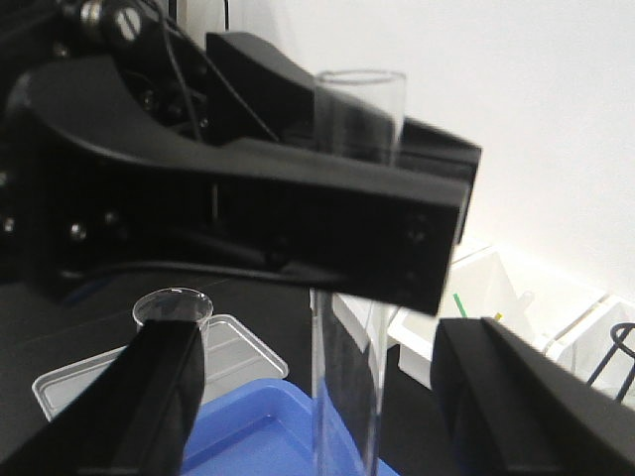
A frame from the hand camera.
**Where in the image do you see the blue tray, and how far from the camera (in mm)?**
(x=259, y=436), 486 millimeters

